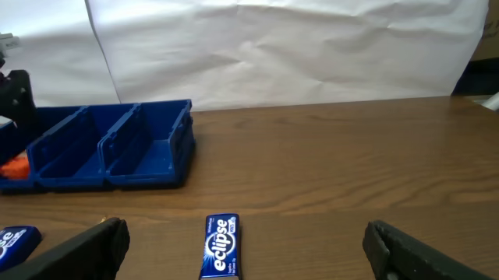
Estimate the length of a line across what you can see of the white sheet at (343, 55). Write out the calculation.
Real size: about 81.1 cm
Endpoints: (107, 55), (472, 55)
Apparent size = 472 - 107 = 365 px
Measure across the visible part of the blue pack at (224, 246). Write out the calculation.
Real size: about 3.4 cm
Endpoints: (204, 246), (238, 246)
Apparent size = 238 - 204 = 34 px
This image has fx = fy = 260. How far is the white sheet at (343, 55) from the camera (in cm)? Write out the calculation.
Depth = focal length * real size / apparent size = 260 * 81.1 / 365 = 57.8 cm
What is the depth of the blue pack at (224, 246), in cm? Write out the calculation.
Depth = focal length * real size / apparent size = 260 * 3.4 / 34 = 26.0 cm
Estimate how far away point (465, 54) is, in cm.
57.7
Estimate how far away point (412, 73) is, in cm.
59.5
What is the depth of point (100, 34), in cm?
51.8
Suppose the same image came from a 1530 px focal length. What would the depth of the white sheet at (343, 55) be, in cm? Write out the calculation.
Depth = focal length * real size / apparent size = 1530 * 81.1 / 365 = 340.0 cm
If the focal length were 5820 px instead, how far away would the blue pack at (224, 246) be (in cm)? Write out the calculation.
Depth = focal length * real size / apparent size = 5820 * 3.4 / 34 = 582.0 cm
